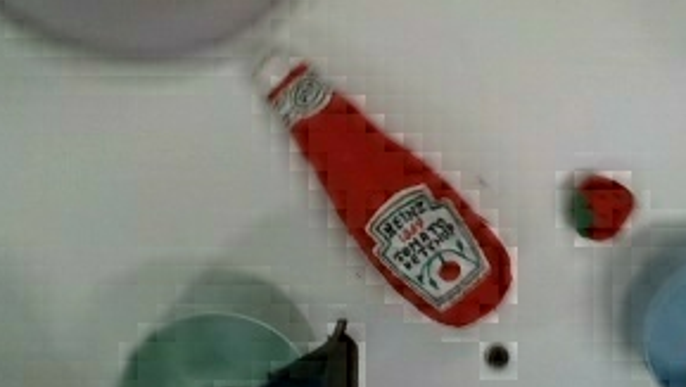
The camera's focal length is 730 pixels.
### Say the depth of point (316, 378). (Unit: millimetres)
130 millimetres

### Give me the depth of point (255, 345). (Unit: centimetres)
45.4 centimetres

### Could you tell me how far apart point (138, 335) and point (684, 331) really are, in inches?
13.3 inches

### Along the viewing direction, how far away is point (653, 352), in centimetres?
43.9 centimetres

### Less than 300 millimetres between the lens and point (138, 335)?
no

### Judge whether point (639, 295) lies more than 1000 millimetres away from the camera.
no

